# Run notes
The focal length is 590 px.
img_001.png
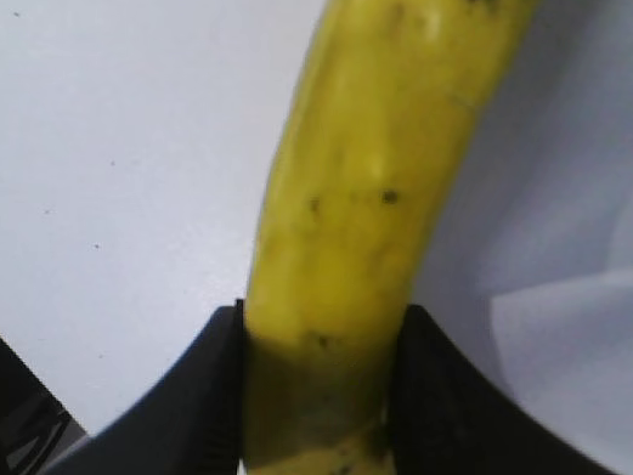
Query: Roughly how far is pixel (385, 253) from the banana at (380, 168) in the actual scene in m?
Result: 0.014 m.
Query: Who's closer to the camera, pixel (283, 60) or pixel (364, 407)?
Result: Pixel (364, 407).
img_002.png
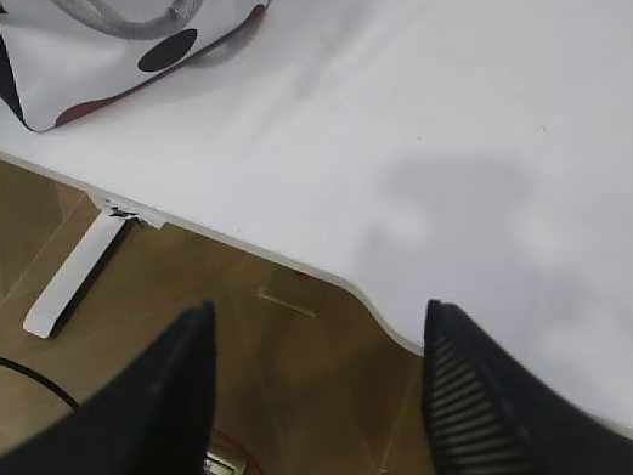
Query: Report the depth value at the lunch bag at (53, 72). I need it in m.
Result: 0.434 m.
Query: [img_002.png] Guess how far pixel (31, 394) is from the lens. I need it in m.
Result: 1.221 m.
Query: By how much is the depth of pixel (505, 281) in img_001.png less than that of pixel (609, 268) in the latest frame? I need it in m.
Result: 0.247 m.
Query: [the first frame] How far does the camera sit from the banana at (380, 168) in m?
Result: 0.089 m.
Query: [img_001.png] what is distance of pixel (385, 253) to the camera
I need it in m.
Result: 0.094 m.
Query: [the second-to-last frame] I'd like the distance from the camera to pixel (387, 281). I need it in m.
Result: 0.096 m.
